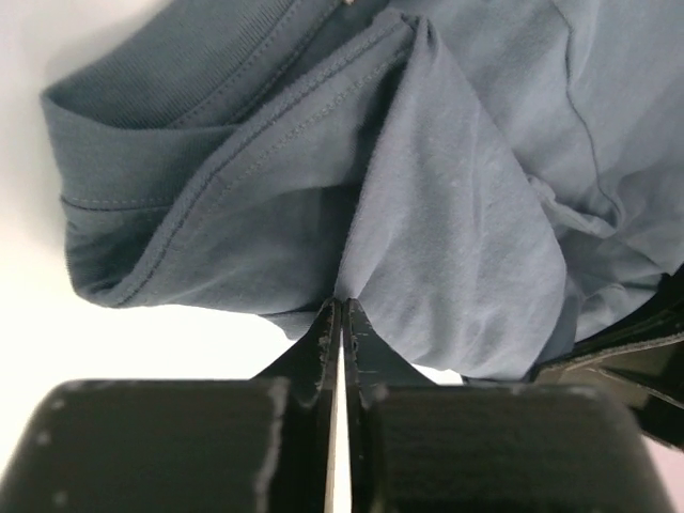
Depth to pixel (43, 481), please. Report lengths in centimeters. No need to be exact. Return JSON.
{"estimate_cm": 3}

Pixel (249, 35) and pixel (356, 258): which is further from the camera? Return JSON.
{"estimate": "pixel (356, 258)"}

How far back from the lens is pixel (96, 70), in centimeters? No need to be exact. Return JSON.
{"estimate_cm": 10}

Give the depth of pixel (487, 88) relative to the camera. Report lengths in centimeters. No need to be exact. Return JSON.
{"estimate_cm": 15}

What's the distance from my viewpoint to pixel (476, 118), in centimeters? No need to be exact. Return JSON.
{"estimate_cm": 14}

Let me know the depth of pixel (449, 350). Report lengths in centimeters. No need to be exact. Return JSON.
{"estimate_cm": 19}

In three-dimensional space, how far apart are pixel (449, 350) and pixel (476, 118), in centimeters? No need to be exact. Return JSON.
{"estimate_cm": 10}

